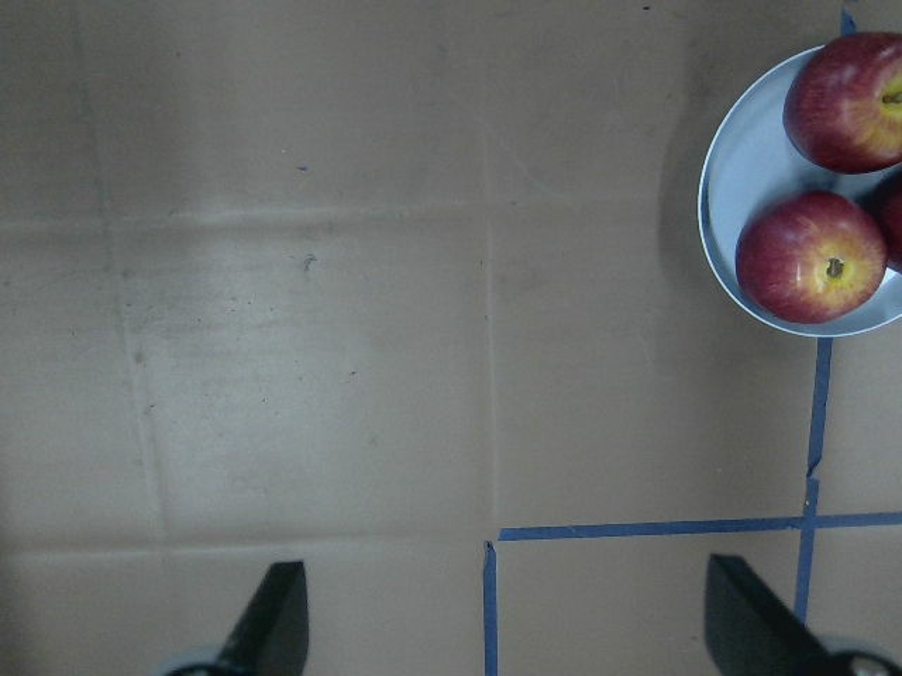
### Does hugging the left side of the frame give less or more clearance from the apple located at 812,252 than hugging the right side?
more

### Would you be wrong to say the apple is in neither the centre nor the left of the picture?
no

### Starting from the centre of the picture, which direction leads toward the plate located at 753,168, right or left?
right

